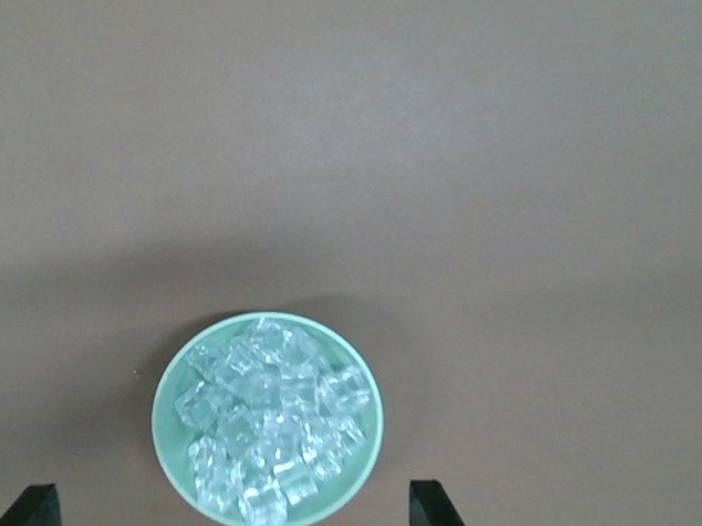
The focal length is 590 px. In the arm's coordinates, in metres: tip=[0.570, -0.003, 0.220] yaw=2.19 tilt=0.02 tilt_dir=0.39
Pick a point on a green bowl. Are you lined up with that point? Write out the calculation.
Green bowl: pixel (170, 436)
Going straight down, the gripper lands at: (253, 338)
Offset right in the image: about -0.049 m
Offset up in the image: about -0.057 m
Image right, in the arm's axes = (cos(yaw), sin(yaw)) = (cos(2.19), sin(2.19)) = (-0.580, 0.814)
Image up, in the arm's axes = (-sin(yaw), cos(yaw)) = (-0.814, -0.580)
Move = offset right * image right + offset up * image up = -0.049 * (-0.580, 0.814) + (-0.057) * (-0.814, -0.580) = (0.075, -0.007) m
Target = tip + move = (0.570, -0.003) + (0.075, -0.007) = (0.645, -0.010) m
Length of the move = sqrt(0.075^2 + (-0.007)^2) = 0.075 m
Lined up (within 0.02 m)? 0.075 >= 0.02, so no
